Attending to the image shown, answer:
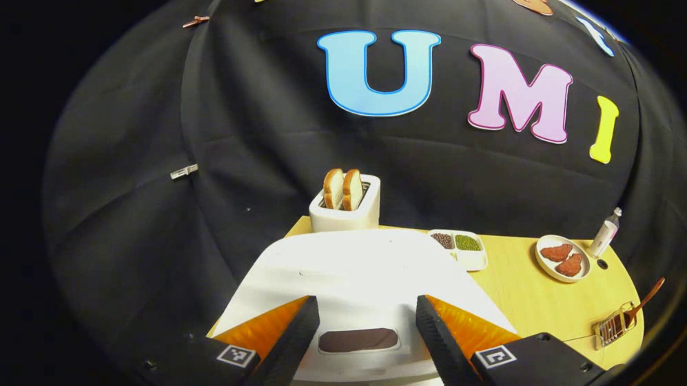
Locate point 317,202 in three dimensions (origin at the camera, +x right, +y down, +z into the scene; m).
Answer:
(-0.056, 0.023, 0.465)

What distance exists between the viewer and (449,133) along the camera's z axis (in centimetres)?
51.0

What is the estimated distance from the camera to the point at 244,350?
0.222 ft

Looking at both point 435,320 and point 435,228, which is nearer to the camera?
point 435,320

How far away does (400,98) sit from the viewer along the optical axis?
1.656 feet

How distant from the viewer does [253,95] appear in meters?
0.573

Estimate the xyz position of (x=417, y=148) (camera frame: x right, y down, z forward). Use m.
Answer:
(0.193, -0.137, 0.552)

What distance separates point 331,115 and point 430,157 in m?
0.299

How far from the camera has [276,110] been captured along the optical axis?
0.586 meters

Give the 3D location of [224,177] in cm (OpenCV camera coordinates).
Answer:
(-41.2, -7.0, 68.5)

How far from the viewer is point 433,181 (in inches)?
22.76

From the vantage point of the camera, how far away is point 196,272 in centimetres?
66.8

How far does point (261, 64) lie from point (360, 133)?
401 mm

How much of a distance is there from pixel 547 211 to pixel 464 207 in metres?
0.327

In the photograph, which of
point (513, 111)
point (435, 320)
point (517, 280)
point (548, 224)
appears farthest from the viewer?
point (548, 224)

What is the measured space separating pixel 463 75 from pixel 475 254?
1.708 ft

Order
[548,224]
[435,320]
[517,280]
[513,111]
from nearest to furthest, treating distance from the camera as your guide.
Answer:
1. [435,320]
2. [517,280]
3. [513,111]
4. [548,224]

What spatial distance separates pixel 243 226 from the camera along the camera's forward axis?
0.768 m

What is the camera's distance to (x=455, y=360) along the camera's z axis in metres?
0.061

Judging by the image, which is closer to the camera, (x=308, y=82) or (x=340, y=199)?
(x=340, y=199)

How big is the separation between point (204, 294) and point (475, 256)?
98.1cm
